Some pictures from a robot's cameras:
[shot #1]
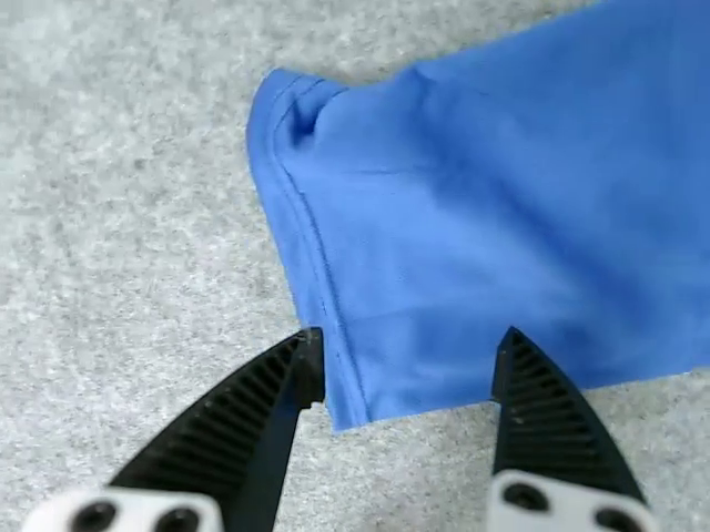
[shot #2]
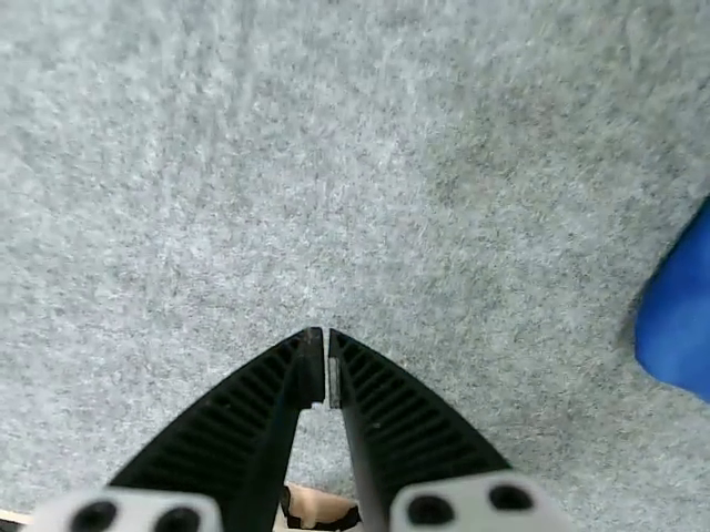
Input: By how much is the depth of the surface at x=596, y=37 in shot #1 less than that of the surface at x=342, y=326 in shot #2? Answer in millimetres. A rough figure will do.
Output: 40
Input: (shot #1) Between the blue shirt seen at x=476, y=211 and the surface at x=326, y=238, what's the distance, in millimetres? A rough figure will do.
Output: 54
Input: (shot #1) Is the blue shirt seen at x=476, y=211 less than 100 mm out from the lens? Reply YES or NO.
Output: NO.
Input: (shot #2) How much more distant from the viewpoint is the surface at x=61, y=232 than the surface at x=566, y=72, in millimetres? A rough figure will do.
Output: 30
